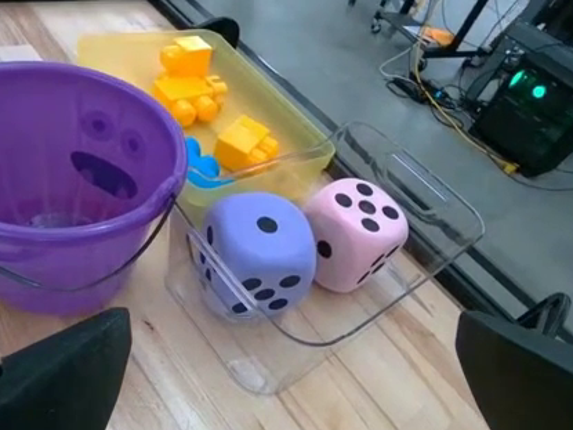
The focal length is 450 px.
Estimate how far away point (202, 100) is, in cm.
53.4
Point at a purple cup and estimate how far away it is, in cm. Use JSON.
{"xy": [39, 174], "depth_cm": 36.6}
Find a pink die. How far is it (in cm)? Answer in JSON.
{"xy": [356, 237], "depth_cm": 38.4}
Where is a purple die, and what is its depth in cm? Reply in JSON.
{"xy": [254, 256], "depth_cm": 33.1}
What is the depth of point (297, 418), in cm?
35.0
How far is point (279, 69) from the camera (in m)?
2.593
